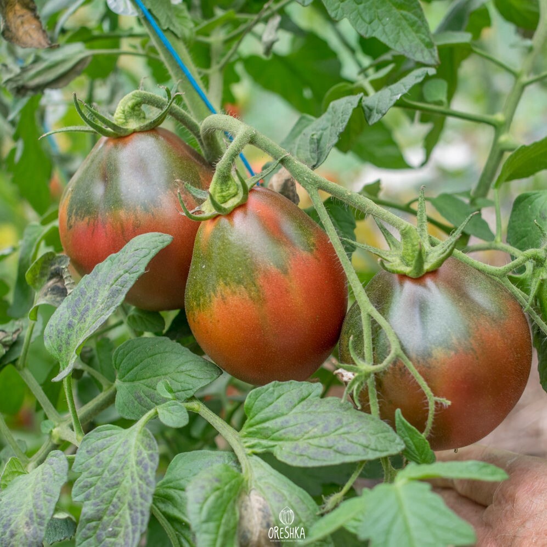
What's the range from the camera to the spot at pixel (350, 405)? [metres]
Around 0.34 m.
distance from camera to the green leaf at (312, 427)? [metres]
Around 0.33 m.
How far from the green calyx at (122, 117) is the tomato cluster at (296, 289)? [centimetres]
Around 11 cm.
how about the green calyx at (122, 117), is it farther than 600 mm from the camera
No.
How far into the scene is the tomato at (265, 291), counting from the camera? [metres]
Around 0.35 m.
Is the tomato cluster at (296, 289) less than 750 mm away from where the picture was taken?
Yes.
